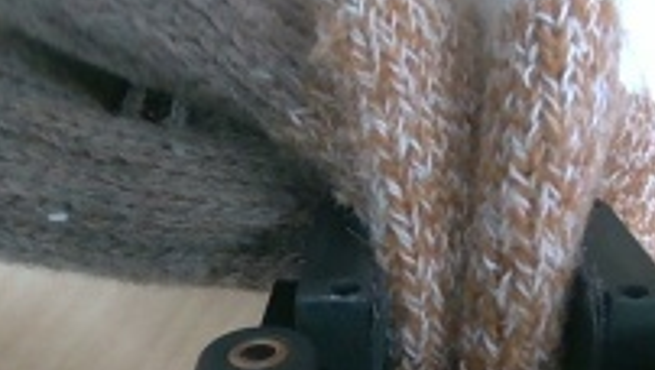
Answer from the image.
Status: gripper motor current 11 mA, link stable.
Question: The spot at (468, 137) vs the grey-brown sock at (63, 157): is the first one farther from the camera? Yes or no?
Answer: no

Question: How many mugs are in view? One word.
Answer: Zero

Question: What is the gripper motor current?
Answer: The gripper motor current is 11 mA.

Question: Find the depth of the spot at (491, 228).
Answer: Looks like 8.2 cm.

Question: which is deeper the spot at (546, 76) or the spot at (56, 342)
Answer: The spot at (56, 342) is farther.

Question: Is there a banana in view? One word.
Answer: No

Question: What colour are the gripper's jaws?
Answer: The gripper's jaws are black.

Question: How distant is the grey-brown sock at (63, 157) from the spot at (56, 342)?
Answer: It comes to 16.9 cm.

